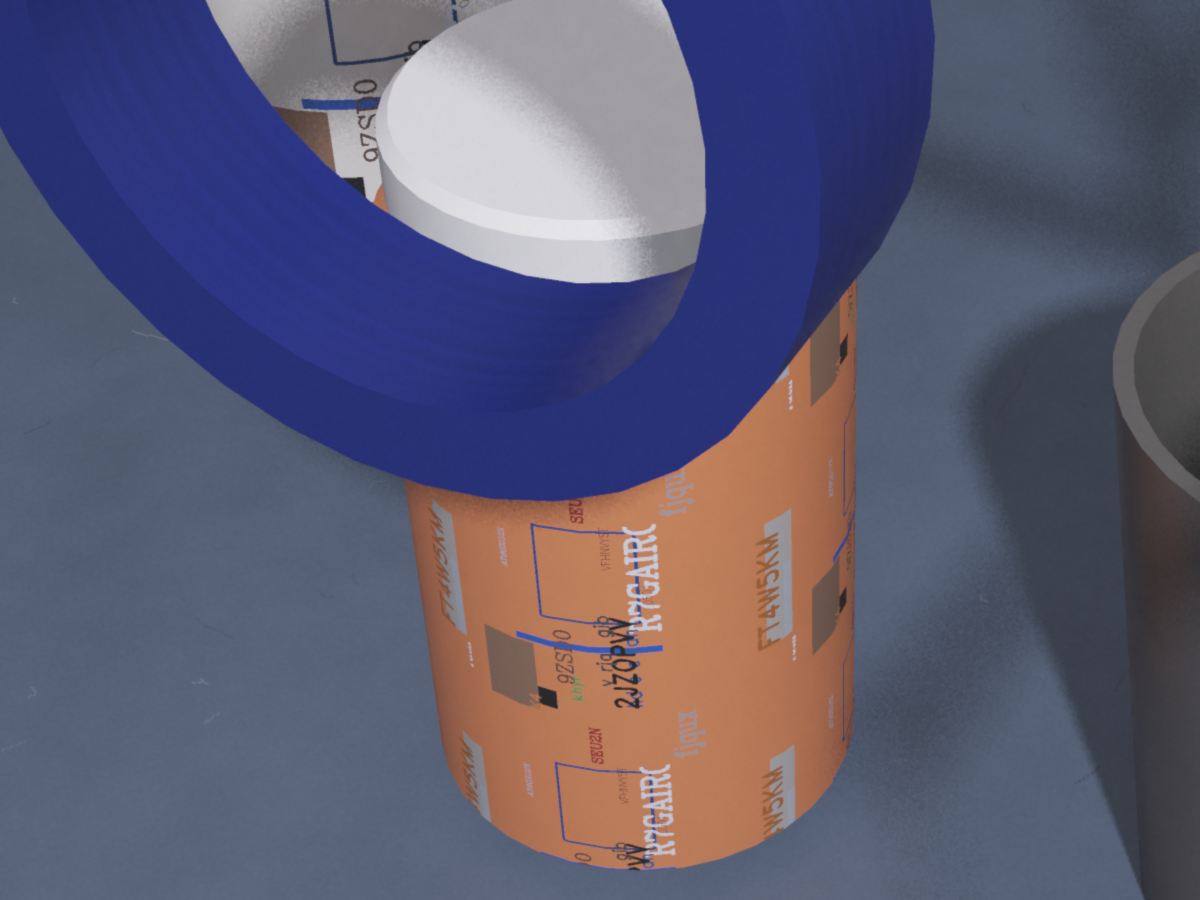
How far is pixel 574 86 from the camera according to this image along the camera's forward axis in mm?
381

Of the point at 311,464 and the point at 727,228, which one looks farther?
the point at 311,464

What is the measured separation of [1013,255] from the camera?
1.885 ft

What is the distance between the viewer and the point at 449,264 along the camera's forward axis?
27.6 cm

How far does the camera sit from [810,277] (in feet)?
0.727

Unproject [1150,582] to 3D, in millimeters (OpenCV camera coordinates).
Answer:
(80, 19, 370)

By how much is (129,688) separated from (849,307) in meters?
0.173

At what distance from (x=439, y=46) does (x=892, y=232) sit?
0.213 metres

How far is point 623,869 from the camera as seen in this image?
17.13 inches

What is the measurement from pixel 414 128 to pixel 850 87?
167 millimetres

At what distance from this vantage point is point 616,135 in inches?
14.58

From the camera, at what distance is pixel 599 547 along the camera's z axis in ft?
1.270

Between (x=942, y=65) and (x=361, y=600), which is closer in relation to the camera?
(x=361, y=600)

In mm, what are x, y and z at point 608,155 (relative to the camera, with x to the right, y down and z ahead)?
(1, -42, 366)

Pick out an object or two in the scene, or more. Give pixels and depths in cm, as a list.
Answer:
- jar (668, 592): 39.3 cm

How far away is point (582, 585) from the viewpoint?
39.3 centimetres

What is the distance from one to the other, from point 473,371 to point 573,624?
142 mm

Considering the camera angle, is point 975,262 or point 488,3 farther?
point 975,262
